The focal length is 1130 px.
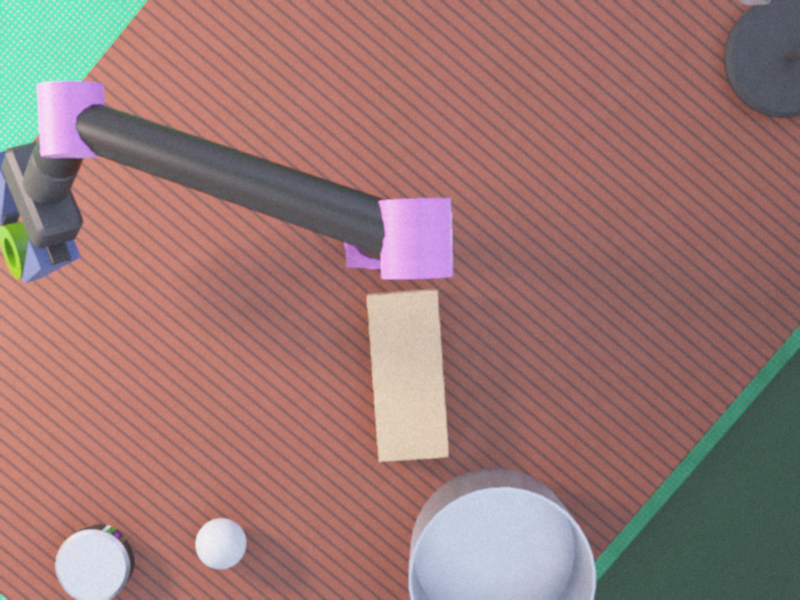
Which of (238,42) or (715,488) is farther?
(715,488)

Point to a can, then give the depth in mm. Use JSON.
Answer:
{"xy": [95, 562], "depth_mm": 1288}

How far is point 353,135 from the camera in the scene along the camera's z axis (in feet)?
4.25

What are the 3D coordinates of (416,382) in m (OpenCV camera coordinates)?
(0.019, 0.093, 1.269)

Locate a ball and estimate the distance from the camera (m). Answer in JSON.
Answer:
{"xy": [221, 543], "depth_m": 1.265}

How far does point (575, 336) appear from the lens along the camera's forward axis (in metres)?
1.31

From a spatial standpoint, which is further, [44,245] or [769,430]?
[769,430]

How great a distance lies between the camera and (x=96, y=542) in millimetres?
1286

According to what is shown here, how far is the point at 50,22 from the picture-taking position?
1.92m

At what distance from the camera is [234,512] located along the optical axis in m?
1.32

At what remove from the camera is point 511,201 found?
1.30m

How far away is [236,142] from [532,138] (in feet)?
1.11

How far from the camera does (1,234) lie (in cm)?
116.2

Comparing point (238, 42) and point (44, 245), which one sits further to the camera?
point (238, 42)

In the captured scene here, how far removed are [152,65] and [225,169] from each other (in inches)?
19.54

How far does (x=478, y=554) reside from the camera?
1318 millimetres

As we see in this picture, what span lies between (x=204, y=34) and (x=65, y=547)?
60.6cm

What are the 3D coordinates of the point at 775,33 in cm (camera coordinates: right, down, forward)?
(42.2, -29.9, 126.8)

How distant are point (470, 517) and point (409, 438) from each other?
0.419ft
